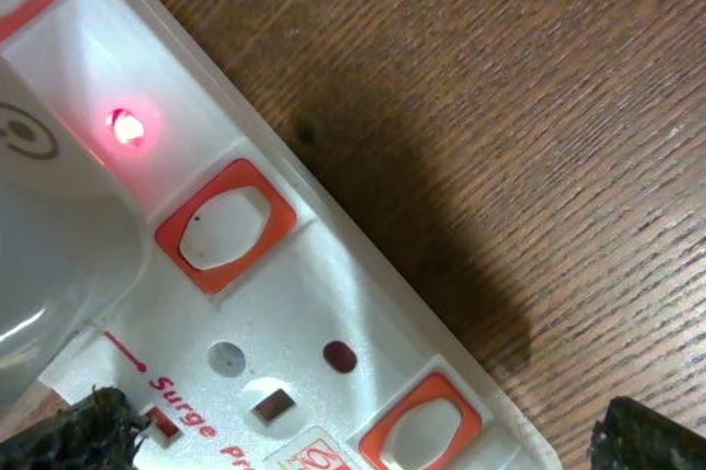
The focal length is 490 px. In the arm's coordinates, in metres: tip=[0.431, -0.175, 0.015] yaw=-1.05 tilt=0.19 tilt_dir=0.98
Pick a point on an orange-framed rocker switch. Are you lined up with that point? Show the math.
Orange-framed rocker switch: pixel (226, 224)
Going straight down, the gripper lands at: (369, 417)
Offset right in the picture: about -0.026 m
Offset up in the picture: about 0.038 m
Picture right, in the arm's axes = (cos(yaw), sin(yaw)) = (cos(-1.05), sin(-1.05)) = (0.498, -0.867)
Picture up, in the arm's axes = (-sin(yaw), cos(yaw)) = (0.867, 0.498)
Move = offset right * picture right + offset up * picture up = -0.026 * (0.498, -0.867) + 0.038 * (0.867, 0.498) = (0.020, 0.041) m
Target = tip + move = (0.431, -0.175) + (0.020, 0.041) = (0.451, -0.134) m
Distance to move = sqrt(0.020^2 + 0.041^2) = 0.046 m
Lined up (within 0.02 m)? 0.046 >= 0.02, so no
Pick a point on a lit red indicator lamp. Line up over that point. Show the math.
Lit red indicator lamp: pixel (126, 124)
Going straight down, the gripper lands at: (369, 417)
Offset right in the picture: about -0.042 m
Offset up in the picture: about 0.054 m
Picture right, in the arm's axes = (cos(yaw), sin(yaw)) = (cos(-1.05), sin(-1.05)) = (0.498, -0.867)
Picture up, in the arm's axes = (-sin(yaw), cos(yaw)) = (0.867, 0.498)
Move = offset right * picture right + offset up * picture up = -0.042 * (0.498, -0.867) + 0.054 * (0.867, 0.498) = (0.026, 0.063) m
Target = tip + move = (0.431, -0.175) + (0.026, 0.063) = (0.457, -0.112) m
Distance to move = sqrt(0.026^2 + 0.063^2) = 0.068 m
Lined up before moving (within 0.02 m)? 0.068 >= 0.02, so no
